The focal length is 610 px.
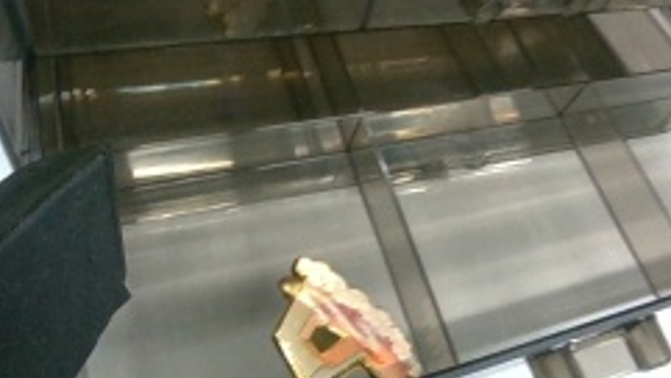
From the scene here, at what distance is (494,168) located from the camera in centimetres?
22.0

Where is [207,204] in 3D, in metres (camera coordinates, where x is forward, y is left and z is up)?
(0.190, 0.040, -0.005)

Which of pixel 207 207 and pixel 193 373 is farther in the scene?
pixel 207 207

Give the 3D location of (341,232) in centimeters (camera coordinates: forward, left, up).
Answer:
(19.6, -0.2, -1.4)

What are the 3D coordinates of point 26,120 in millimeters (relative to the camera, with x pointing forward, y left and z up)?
(135, 69, 15)

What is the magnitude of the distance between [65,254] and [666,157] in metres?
0.235

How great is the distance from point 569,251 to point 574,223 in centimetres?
1.2

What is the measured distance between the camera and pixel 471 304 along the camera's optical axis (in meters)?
0.190

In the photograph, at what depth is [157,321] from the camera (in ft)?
0.561

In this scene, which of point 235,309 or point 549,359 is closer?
point 549,359

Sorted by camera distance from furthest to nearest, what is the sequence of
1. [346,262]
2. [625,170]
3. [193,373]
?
[625,170], [346,262], [193,373]

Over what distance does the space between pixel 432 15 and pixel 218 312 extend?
0.101 m

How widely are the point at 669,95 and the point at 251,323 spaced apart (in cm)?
16.7

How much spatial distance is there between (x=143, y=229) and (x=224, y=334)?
41 millimetres

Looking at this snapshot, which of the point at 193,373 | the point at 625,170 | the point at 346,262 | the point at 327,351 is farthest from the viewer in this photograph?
the point at 625,170

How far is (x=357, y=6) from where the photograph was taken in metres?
0.136

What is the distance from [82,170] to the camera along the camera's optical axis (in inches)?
3.07

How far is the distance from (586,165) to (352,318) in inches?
5.31

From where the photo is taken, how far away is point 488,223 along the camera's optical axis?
0.679 feet

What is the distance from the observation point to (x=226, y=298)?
0.178 meters

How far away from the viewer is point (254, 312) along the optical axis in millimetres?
177

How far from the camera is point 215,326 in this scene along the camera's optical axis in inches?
6.81

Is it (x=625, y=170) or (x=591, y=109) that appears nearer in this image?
(x=591, y=109)
